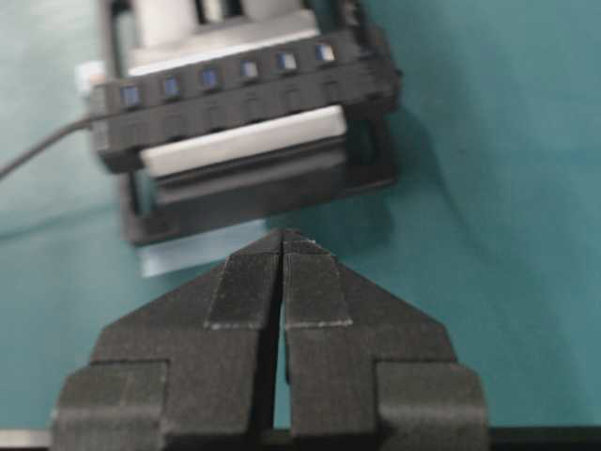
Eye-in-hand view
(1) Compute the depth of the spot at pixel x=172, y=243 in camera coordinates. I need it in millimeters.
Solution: 350 mm
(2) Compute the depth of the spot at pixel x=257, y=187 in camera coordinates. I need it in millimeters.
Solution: 312 mm
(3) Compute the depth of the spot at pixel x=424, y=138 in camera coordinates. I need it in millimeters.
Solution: 361 mm
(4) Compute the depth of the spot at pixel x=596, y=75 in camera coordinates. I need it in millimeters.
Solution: 366 mm
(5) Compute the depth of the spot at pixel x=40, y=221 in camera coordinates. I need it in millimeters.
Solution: 363 mm
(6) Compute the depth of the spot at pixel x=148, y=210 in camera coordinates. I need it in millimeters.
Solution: 359 mm
